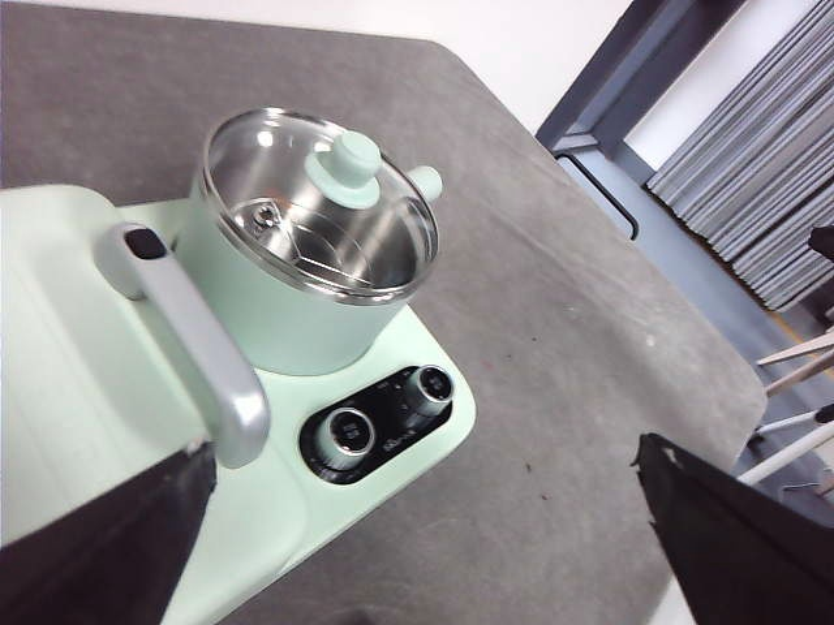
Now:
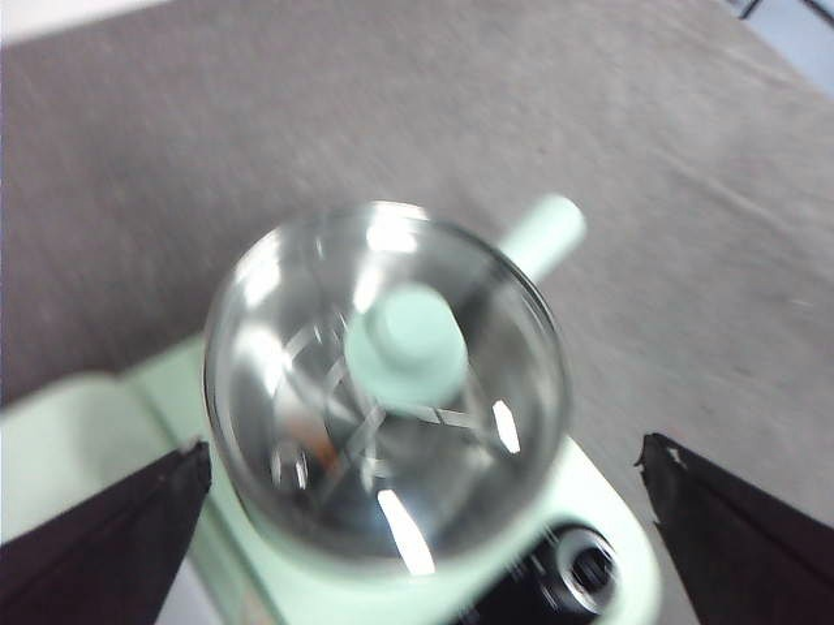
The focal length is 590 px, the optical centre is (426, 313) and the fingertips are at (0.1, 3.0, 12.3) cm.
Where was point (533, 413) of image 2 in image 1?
[410, 260]
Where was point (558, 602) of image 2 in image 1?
[409, 406]
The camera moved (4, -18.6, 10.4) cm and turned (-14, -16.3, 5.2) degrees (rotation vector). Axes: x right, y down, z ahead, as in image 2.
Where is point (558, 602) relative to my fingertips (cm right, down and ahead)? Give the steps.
Match in image 1: (409, 406)
Lens distortion: small
Without the rotation = (409, 406) rotated by (14, 16.3, -5.2) degrees = (582, 254)
Disparity in y = 254 - 602 = -348 px
Pixels from centre = 254 - 313 = -59 px
Depth = (focal length · move down - pixels from centre · move ahead) / disparity = (590 · (-18.6) - (-59) · 10.4) / (-348) = (-10974 - (-613.6)) / (-348) = -10360.4 / (-348) = 29.8 cm
Right of the camera = (x - centre x) · depth / focal length = (558 - 426) · 29.8 / 590 = 6.7 cm
Down from the camera = (y - centre y) · depth / focal length = (602 - 313) · 29.8 / 590 = 14.6 cm
From the fingertips = (right, down, depth) - fingertips = (6.7, 14.6, 29.8) - (0.1, 3.0, 12.3) = (6.6, 11.6, 17.5) cm
If I closed now, would that point be between the fingertips? no
